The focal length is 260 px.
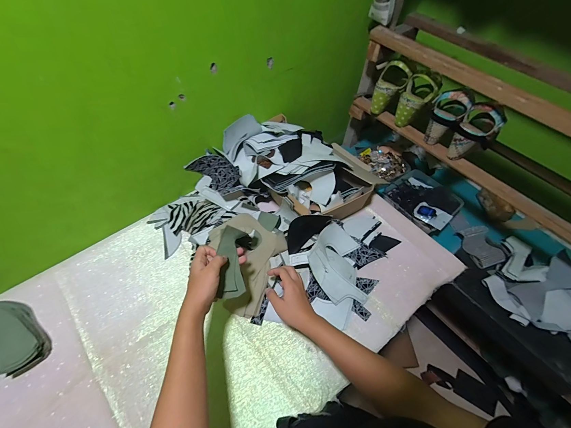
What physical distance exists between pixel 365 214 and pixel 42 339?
76.2 centimetres

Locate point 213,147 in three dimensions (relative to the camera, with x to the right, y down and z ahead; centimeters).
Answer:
(-18.8, -17.3, 68.3)

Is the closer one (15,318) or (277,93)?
(15,318)

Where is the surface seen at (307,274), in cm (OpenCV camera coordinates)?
(5.1, 13.8, 59.9)

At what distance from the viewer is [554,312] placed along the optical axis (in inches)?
27.05

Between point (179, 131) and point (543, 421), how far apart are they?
1509 millimetres

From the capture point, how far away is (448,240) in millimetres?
847

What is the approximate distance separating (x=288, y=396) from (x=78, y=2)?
0.730 meters

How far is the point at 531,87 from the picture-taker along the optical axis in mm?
655

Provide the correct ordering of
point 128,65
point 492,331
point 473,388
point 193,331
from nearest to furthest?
point 193,331 < point 128,65 < point 492,331 < point 473,388

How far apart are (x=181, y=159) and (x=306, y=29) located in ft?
1.486

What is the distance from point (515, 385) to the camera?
96.0cm

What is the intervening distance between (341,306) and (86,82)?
64.0 cm

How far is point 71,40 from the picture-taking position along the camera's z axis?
0.399 metres

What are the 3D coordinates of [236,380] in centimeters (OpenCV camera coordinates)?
(-9.4, 32.2, 50.6)

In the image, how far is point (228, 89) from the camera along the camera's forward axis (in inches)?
23.72

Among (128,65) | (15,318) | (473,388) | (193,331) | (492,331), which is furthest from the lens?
(473,388)

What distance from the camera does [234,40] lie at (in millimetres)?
539

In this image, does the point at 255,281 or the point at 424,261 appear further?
the point at 424,261

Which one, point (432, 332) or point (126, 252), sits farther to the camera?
point (432, 332)

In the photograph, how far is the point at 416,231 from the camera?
699 mm

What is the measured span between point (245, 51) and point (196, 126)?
198 millimetres

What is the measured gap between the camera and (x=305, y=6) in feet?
2.004
